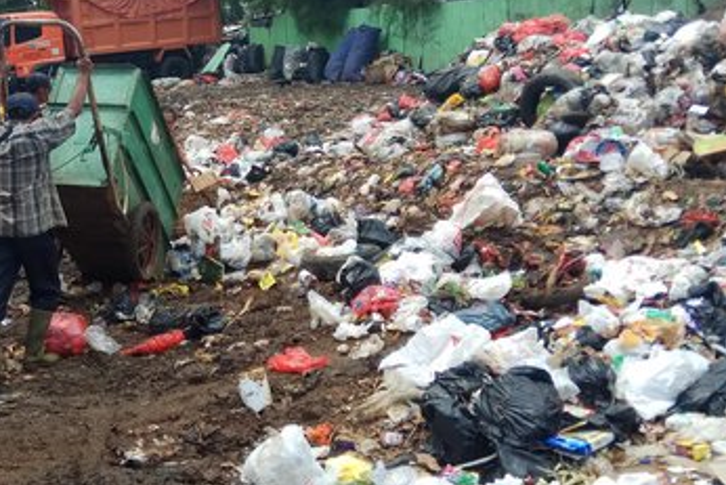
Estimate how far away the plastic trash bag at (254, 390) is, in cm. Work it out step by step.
Edge pixels: (249, 370), (259, 412)
Real size ≈ 19.3 cm
Size in pixels = √((259 - 249)² + (412 - 370)²) = 43 px
Focal length ≈ 1000 px
Distance from the camera = focal length × real size / size in pixels = 1000 × 19.3 / 43 = 448.8 cm
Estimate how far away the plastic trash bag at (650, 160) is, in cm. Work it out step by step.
Edge pixels: (629, 152), (668, 174)
Real size ≈ 29.9 cm
Size in pixels = √((668 - 629)² + (174 - 152)²) = 45 px
Distance from the camera = focal length × real size / size in pixels = 1000 × 29.9 / 45 = 664.4 cm
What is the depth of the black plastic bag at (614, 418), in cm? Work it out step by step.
Edge pixels: (596, 410), (639, 433)
Real size ≈ 17.9 cm
Size in pixels = √((639 - 596)² + (433 - 410)²) = 49 px
Distance from the camera = focal length × real size / size in pixels = 1000 × 17.9 / 49 = 365.3 cm
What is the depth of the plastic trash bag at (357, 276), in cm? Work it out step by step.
Edge pixels: (338, 291), (377, 267)
Real size ≈ 26.6 cm
Size in pixels = √((377 - 338)² + (291 - 267)²) = 46 px
Distance from the camera = focal length × real size / size in pixels = 1000 × 26.6 / 46 = 578.3 cm
